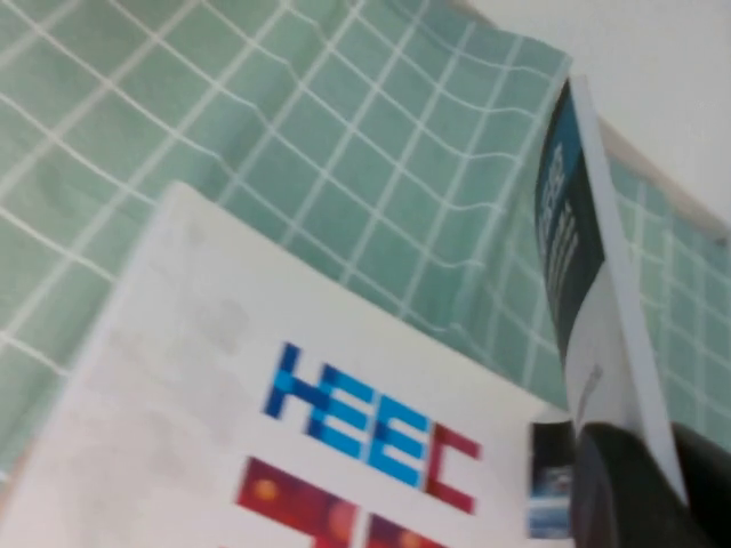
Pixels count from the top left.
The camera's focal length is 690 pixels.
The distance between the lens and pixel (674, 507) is 9 cm.
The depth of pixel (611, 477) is 9 cm.
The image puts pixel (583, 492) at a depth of 11 cm.
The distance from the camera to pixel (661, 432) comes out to 10 cm.
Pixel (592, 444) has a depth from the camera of 11 cm.
